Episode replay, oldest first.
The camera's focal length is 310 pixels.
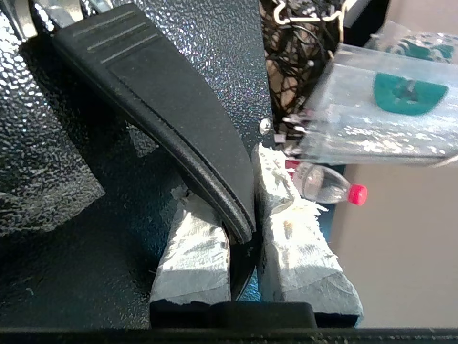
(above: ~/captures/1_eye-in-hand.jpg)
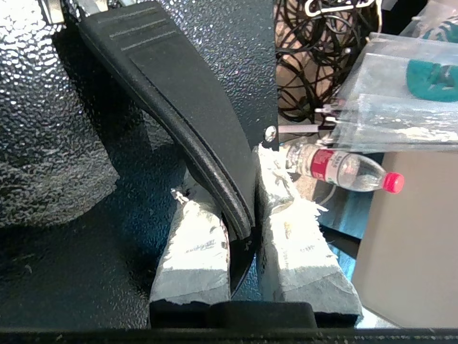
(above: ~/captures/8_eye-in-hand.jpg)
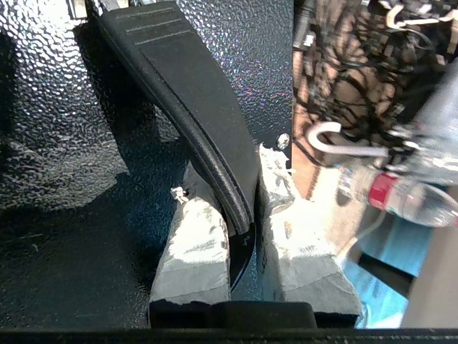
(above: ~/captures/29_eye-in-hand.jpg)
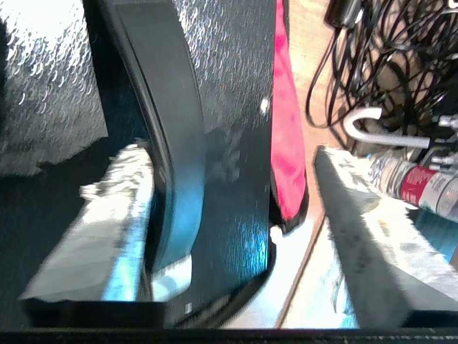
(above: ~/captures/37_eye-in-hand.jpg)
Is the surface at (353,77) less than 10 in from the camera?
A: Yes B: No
B: No
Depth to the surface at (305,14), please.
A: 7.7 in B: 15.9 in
B: 15.9 in
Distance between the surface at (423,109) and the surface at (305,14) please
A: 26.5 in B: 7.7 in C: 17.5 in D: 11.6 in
C: 17.5 in
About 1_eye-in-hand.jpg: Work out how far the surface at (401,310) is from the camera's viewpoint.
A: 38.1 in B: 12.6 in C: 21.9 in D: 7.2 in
C: 21.9 in
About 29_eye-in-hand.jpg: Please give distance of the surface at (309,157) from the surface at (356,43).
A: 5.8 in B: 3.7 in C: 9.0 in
C: 9.0 in
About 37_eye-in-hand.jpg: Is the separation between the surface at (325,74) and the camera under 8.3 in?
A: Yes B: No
B: No
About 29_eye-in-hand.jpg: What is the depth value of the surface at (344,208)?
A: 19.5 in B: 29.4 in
B: 29.4 in
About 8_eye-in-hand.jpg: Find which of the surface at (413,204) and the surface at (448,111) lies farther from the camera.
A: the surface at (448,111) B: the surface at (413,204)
B: the surface at (413,204)
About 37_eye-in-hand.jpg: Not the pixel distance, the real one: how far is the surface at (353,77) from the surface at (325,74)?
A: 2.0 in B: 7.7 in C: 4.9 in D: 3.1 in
D: 3.1 in
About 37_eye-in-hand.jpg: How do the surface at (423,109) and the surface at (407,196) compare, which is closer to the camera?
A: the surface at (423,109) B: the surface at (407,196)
B: the surface at (407,196)
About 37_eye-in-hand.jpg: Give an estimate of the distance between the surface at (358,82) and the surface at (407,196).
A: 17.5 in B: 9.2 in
B: 9.2 in
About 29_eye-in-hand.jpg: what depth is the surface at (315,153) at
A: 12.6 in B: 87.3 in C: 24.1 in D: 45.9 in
C: 24.1 in
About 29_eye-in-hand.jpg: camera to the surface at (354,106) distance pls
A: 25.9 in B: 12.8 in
A: 25.9 in
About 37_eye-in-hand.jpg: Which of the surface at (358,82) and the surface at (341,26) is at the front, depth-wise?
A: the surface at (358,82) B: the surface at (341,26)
B: the surface at (341,26)
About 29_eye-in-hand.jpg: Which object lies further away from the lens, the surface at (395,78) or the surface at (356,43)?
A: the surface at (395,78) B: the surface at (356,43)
A: the surface at (395,78)
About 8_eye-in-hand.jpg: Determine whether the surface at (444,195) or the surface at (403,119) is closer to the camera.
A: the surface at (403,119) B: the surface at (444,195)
A: the surface at (403,119)
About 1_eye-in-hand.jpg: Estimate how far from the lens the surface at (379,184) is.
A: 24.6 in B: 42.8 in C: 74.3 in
A: 24.6 in
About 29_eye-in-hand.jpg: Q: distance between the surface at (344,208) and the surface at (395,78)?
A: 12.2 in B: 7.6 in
A: 12.2 in
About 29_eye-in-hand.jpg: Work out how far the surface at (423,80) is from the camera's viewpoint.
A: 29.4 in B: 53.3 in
A: 29.4 in
